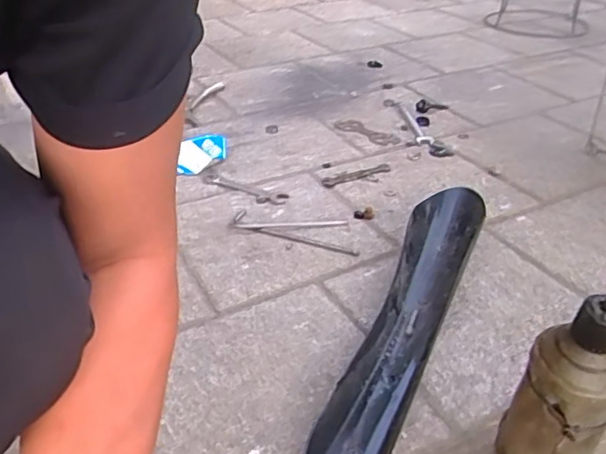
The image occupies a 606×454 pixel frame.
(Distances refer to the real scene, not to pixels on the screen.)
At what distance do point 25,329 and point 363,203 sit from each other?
0.625 m

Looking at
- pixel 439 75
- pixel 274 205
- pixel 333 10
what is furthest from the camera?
pixel 333 10

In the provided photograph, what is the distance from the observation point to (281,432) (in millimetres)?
521

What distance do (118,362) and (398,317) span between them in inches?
14.63

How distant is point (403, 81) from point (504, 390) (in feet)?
2.644

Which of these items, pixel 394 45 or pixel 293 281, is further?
pixel 394 45

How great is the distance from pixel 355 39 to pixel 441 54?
23.6cm

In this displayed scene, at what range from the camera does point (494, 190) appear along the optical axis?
866 mm

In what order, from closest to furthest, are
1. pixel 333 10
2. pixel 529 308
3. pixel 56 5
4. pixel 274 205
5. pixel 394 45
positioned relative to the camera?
pixel 56 5 → pixel 529 308 → pixel 274 205 → pixel 394 45 → pixel 333 10

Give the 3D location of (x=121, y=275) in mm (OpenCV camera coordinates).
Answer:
(-103, 28, 334)

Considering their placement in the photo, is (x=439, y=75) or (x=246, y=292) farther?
(x=439, y=75)

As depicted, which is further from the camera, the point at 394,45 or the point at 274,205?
the point at 394,45

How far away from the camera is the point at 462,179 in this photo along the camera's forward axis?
2.959 ft

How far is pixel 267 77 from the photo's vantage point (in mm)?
1259

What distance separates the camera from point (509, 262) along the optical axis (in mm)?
717

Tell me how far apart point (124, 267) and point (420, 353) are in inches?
13.84

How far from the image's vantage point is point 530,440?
1.398 ft

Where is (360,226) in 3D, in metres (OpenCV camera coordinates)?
(0.075, -0.001, 0.779)

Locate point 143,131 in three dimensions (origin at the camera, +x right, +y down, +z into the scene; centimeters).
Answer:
(-8.3, -4.9, 30.6)

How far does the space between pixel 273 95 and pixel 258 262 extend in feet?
1.867

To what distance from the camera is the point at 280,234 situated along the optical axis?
0.772 metres

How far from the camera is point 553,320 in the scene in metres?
0.628

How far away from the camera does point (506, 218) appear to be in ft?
2.666
